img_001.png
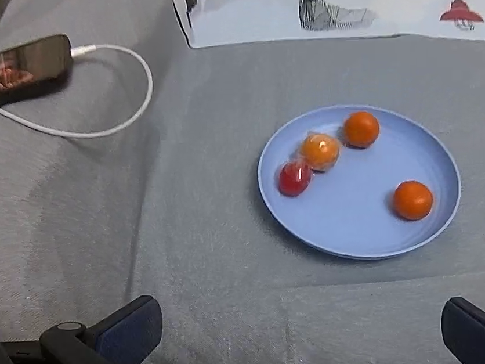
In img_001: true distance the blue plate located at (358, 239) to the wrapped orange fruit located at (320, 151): 9.7 cm.
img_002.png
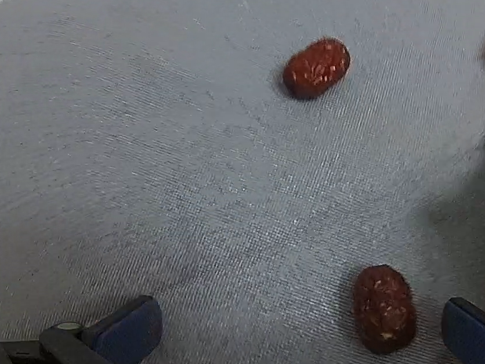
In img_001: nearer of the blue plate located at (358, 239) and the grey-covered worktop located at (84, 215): The grey-covered worktop.
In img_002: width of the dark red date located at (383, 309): 2.1 cm.
